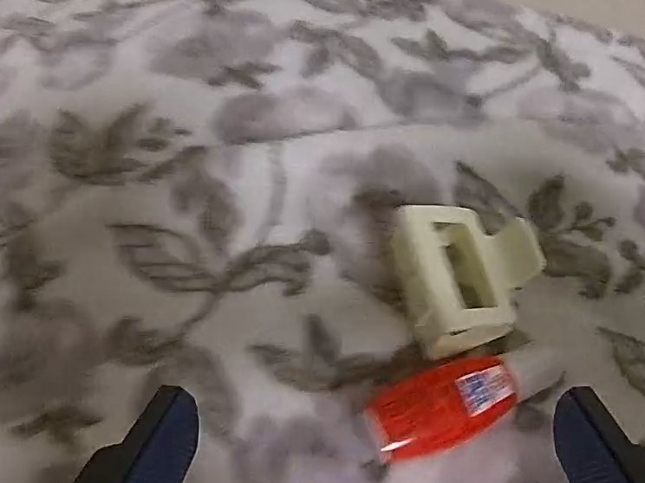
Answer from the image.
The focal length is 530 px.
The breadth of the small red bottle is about 2.6 centimetres.
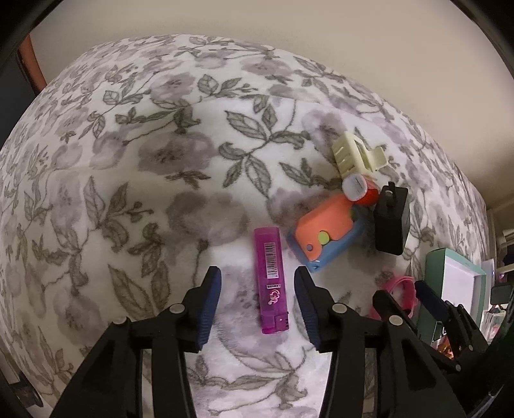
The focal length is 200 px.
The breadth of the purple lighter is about 1.9 centimetres.
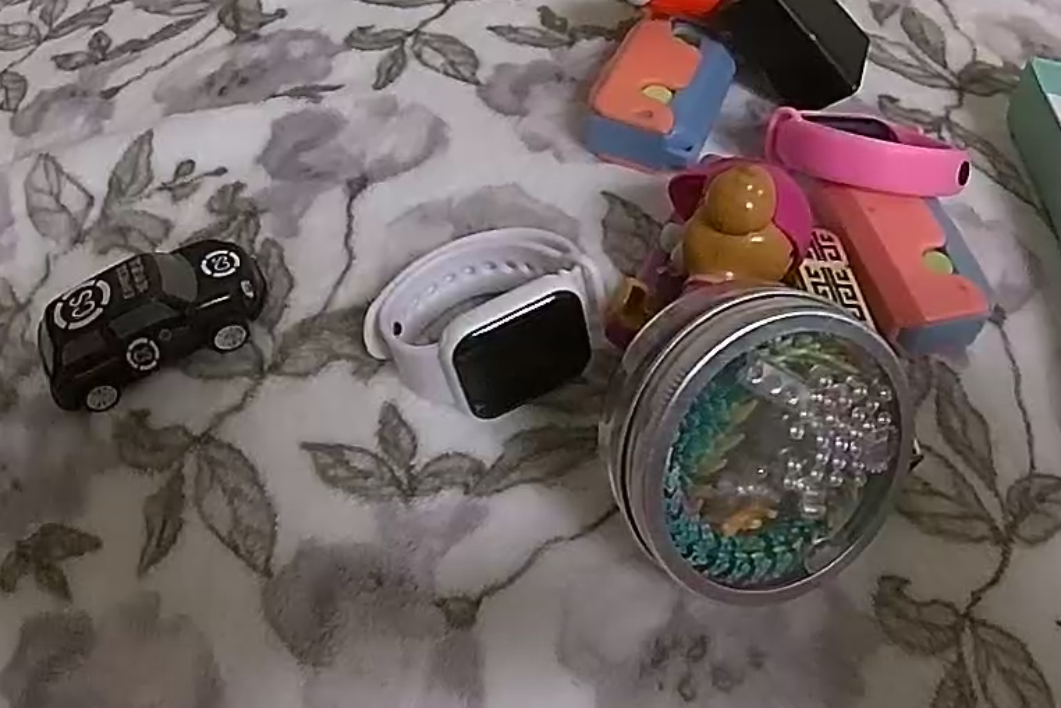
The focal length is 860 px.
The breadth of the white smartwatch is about 6.0 centimetres.
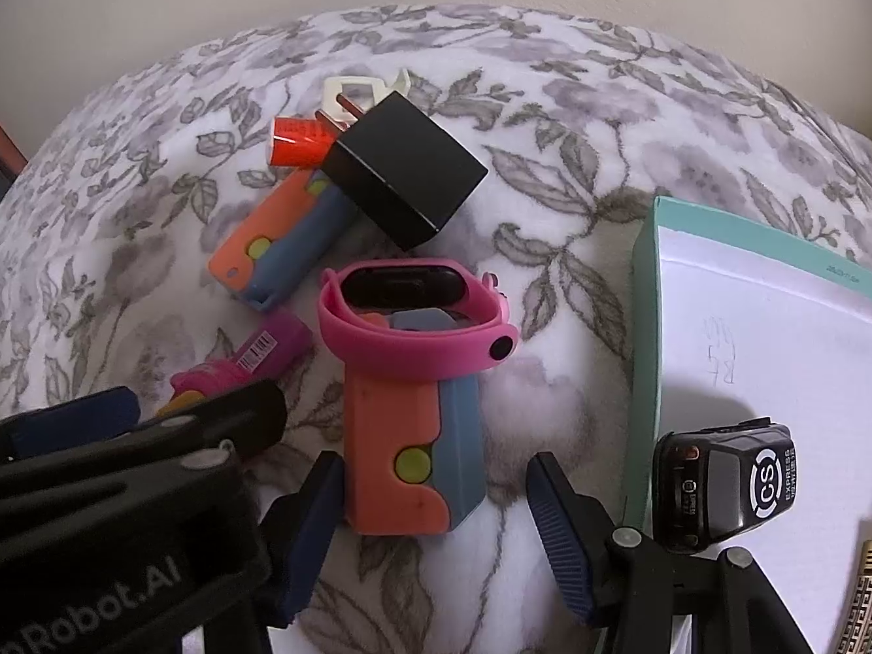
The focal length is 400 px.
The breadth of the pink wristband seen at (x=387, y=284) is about 5.5 centimetres.
